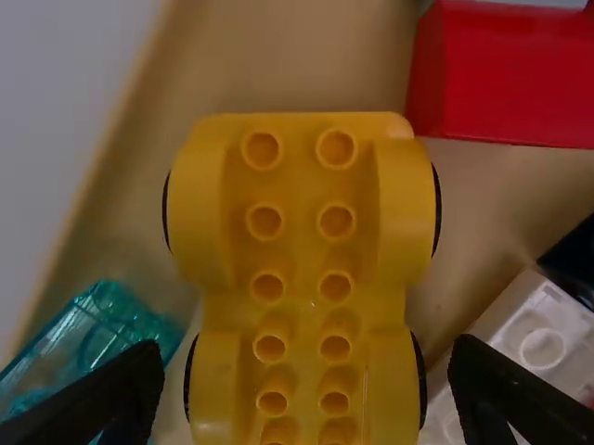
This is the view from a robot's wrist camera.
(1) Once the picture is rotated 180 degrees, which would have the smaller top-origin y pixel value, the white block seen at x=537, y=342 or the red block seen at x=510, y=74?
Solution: The white block.
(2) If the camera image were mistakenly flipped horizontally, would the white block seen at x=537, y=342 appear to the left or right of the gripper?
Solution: Left.
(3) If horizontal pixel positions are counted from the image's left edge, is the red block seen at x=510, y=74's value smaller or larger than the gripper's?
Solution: Larger.
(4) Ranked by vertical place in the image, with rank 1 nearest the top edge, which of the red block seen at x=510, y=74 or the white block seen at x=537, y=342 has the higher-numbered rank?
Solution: The white block.
